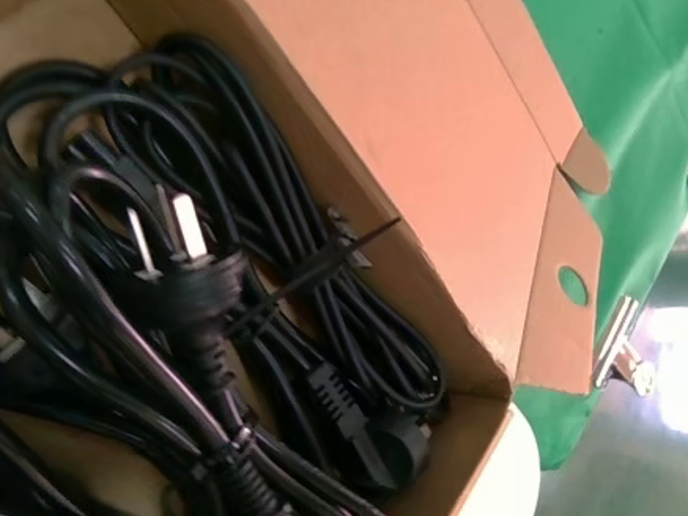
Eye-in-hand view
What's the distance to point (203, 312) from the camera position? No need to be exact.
Approximately 16 cm

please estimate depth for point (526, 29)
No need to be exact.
Approximately 38 cm

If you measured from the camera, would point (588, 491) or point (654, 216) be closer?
Point (654, 216)

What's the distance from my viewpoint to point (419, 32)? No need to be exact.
Approximately 29 cm

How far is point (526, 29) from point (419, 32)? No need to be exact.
Approximately 12 cm

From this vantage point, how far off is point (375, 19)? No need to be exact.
Approximately 26 cm

